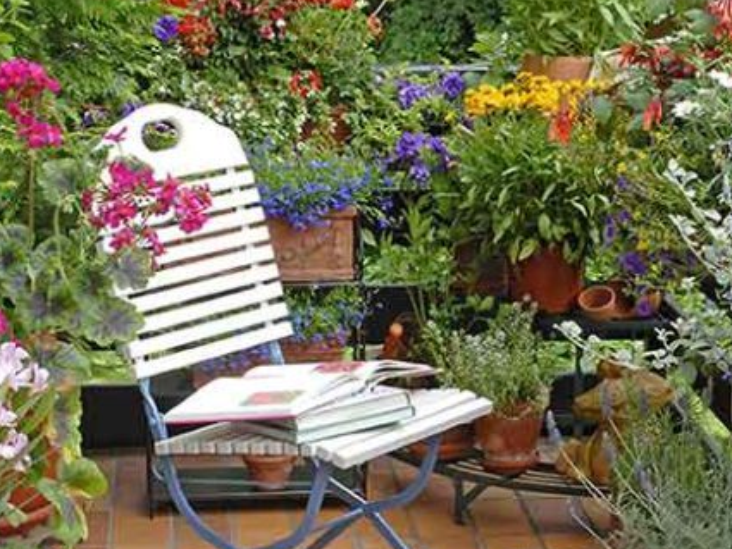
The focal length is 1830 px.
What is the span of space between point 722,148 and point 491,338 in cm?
73

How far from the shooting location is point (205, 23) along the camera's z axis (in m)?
5.14

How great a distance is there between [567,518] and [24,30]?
1.79m

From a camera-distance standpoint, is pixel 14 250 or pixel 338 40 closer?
pixel 14 250

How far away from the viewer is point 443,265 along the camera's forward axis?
478cm

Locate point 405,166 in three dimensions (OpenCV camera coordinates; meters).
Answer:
(0.11, -0.29, 4.93)

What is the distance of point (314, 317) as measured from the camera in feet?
15.7

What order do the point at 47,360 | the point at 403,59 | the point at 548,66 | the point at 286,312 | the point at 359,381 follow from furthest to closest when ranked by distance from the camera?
the point at 403,59 → the point at 548,66 → the point at 286,312 → the point at 359,381 → the point at 47,360

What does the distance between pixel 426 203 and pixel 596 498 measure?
1224mm

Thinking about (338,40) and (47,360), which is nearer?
(47,360)

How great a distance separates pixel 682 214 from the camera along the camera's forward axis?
4.09 metres

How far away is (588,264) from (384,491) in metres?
0.78

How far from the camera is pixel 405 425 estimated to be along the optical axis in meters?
3.56

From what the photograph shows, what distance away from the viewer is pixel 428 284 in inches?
190

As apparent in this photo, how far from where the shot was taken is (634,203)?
4.27 m

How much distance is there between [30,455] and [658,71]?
2.28 metres

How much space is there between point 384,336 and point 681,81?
1.15 metres

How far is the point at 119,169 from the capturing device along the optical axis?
136 inches

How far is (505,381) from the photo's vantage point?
4368 millimetres

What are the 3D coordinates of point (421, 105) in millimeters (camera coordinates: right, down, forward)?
(157, -481, 5232)

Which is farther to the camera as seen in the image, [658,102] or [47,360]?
[658,102]

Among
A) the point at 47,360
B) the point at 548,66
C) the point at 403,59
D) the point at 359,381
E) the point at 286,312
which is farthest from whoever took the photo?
the point at 403,59

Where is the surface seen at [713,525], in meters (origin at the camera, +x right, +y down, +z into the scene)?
(0.67, 0.48, 3.49)
